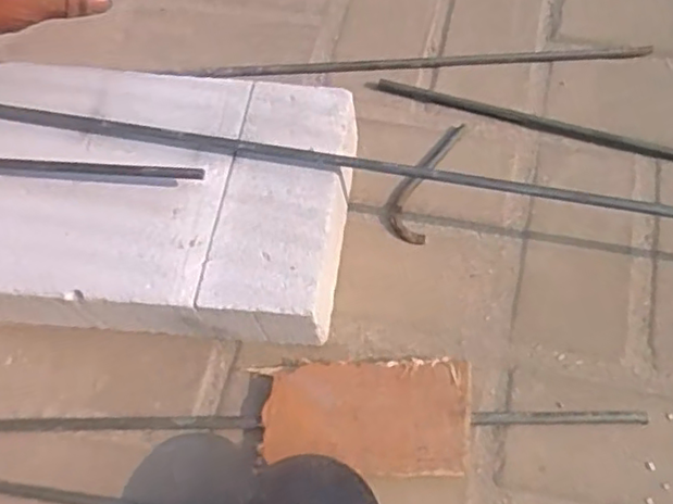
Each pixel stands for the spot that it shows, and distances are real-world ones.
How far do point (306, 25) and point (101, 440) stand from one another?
426 millimetres

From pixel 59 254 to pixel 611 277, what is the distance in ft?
1.411

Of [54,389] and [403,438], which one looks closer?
[403,438]

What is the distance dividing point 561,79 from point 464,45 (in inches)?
3.90

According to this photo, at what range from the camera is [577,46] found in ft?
2.094

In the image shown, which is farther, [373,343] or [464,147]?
[464,147]

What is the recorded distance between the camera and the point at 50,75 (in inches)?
23.82

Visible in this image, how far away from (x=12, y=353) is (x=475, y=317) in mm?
372

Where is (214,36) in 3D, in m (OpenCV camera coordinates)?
(-0.122, -0.220, 0.706)

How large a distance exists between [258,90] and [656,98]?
0.358m

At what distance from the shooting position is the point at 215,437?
1.755 ft

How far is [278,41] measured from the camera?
0.687 meters

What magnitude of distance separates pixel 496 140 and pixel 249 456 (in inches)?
13.41

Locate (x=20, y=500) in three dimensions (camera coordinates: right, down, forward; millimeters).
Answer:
(-224, 177, 524)

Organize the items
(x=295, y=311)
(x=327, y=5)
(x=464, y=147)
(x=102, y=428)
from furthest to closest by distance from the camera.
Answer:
(x=327, y=5)
(x=464, y=147)
(x=102, y=428)
(x=295, y=311)

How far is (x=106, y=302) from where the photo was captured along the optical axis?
516 mm

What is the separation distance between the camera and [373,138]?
0.634 meters

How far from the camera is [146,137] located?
551 mm

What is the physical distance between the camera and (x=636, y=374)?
20.28 inches

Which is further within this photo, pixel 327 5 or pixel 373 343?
pixel 327 5

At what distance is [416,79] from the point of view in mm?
652

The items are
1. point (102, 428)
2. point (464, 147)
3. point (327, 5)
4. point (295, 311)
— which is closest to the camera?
point (295, 311)

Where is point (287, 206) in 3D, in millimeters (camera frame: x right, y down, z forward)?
(-36, -35, 527)
